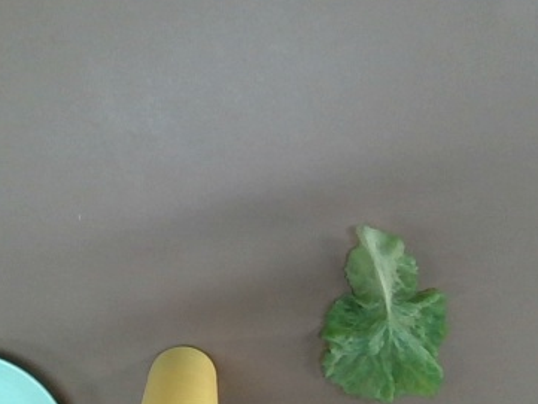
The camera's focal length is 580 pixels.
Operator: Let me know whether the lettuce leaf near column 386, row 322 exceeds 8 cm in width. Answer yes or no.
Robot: yes
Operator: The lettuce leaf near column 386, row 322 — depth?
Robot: It's 517 mm away.
